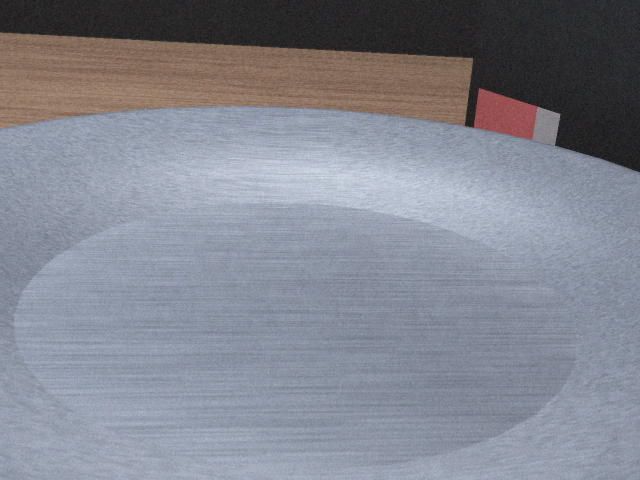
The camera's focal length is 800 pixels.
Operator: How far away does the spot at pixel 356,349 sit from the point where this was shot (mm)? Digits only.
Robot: 180
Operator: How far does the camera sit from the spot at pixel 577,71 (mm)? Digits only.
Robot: 303
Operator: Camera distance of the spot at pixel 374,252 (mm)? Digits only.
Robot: 232
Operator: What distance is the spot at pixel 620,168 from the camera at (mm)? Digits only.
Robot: 253
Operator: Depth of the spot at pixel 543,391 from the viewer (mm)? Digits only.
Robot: 168
